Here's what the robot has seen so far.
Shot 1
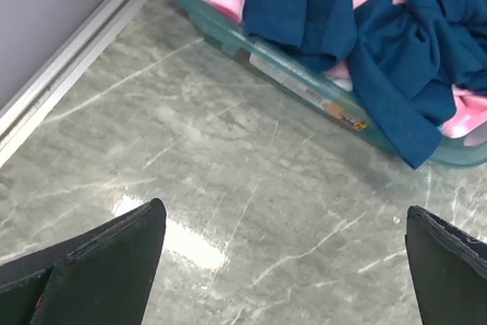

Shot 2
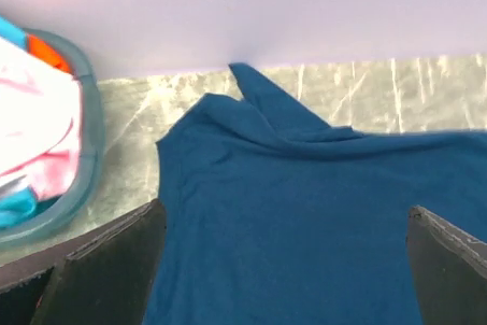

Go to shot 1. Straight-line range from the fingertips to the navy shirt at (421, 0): 26cm.
